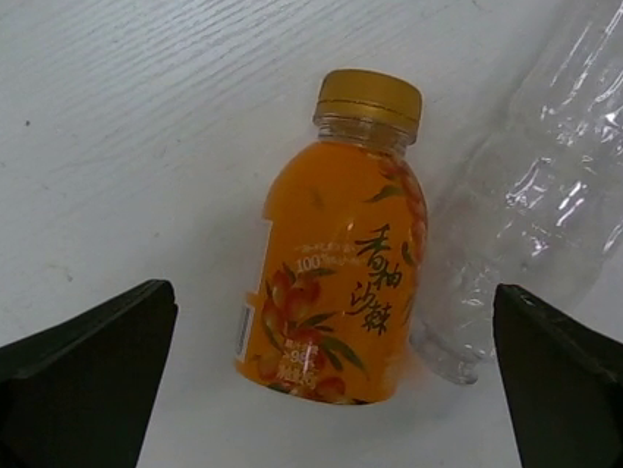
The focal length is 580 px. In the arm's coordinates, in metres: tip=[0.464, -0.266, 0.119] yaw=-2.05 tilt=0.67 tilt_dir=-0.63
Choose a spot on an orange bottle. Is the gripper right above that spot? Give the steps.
Orange bottle: at (327, 313)
Where the gripper would land: (322, 257)
Gap right in the image ≈ 0.002 m
Gap up in the image ≈ -0.018 m
Image right, in the arm's axes = (cos(yaw), sin(yaw)) = (cos(-2.05), sin(-2.05)) = (-0.461, -0.887)
Image up, in the arm's axes = (-sin(yaw), cos(yaw)) = (0.887, -0.461)
Move = gap right × image right + gap up × image up = 0.002 × (-0.461, -0.887) + (-0.018) × (0.887, -0.461) = (-0.017, 0.007) m
Target = tip + move = (0.464, -0.266) + (-0.017, 0.007) = (0.447, -0.259) m
Length of the move = √((-0.017)² + 0.007²) = 0.018 m
Lined up (within 0.02 m)? 0.018 < 0.02, so yes
